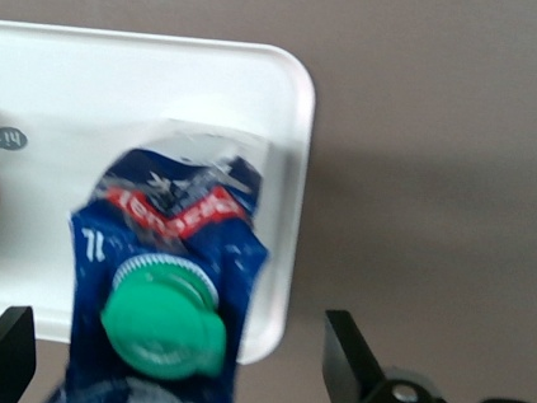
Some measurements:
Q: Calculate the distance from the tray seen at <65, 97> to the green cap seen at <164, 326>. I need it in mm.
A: 224 millimeters
